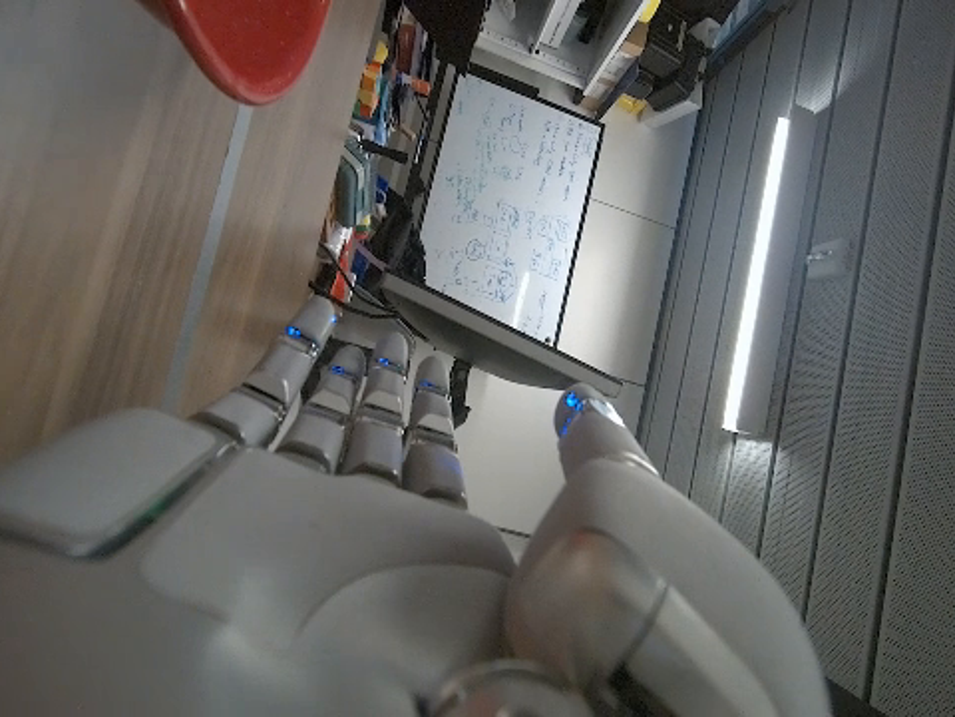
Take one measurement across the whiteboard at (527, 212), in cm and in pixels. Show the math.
Physical span ≈ 73.4 cm
Endpoints: (429, 190), (581, 225)
Span in the image = sqrt((581 - 429)^2 + (225 - 190)^2) = 156 px
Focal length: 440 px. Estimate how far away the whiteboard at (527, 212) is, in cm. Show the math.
Distance from the camera = focal length * physical span / span in the image = 440 * 73.4 / 156 = 207.0 cm
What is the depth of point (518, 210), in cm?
206.0
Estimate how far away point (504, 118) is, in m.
2.028
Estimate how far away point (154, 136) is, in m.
0.177
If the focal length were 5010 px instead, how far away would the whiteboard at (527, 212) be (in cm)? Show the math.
Distance from the camera = focal length * physical span / span in the image = 5010 * 73.4 / 156 = 2357.3 cm
